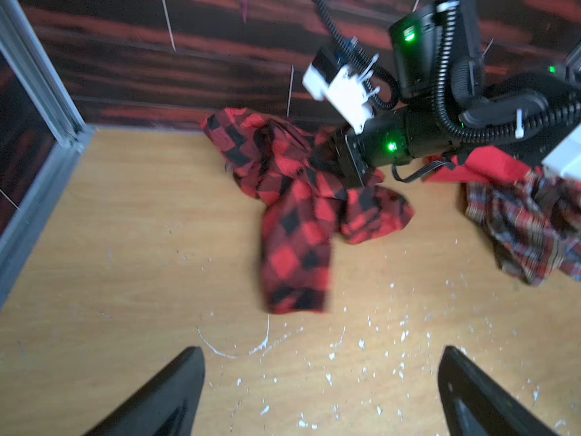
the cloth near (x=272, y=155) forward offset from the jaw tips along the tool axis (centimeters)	36.2
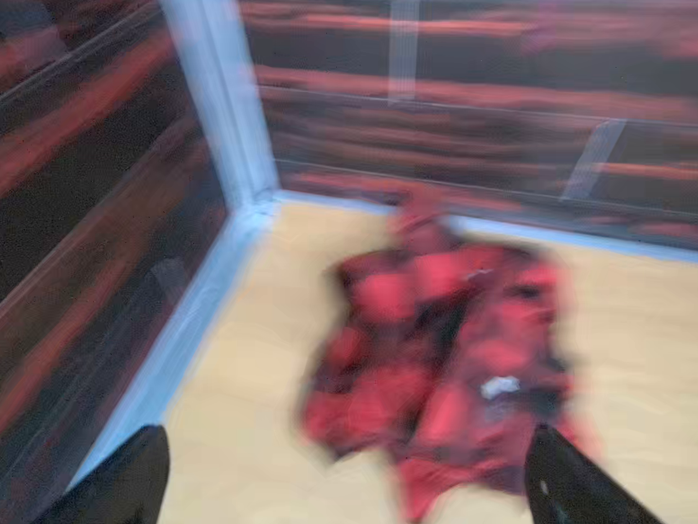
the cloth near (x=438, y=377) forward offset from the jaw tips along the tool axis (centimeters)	15.3
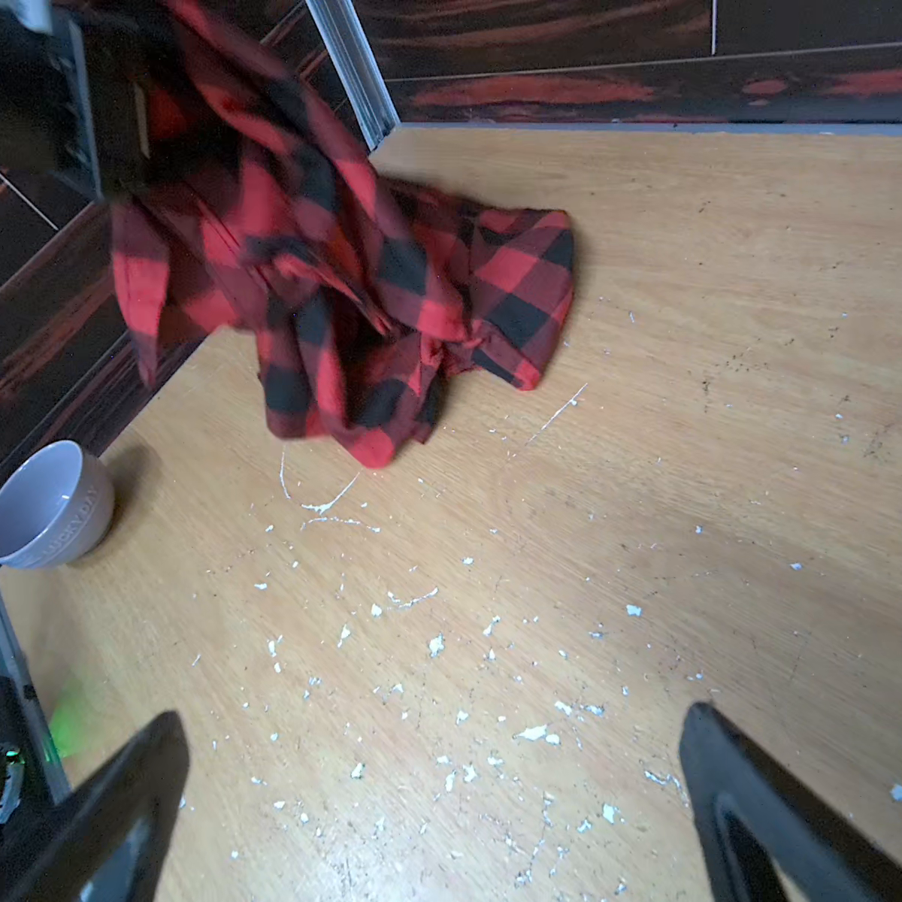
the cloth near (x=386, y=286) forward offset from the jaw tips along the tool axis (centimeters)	28.8
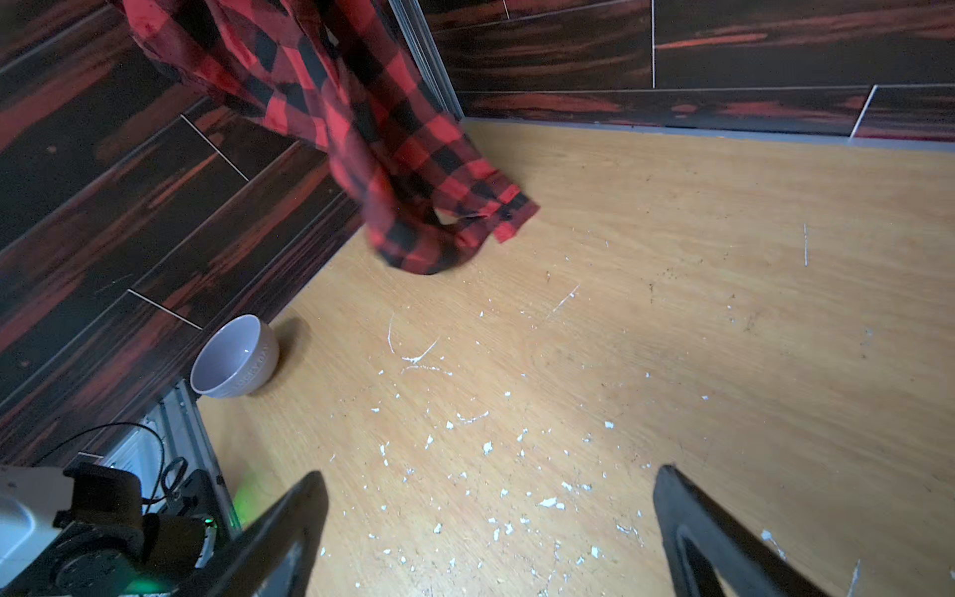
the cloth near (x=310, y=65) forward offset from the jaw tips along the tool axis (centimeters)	30.6
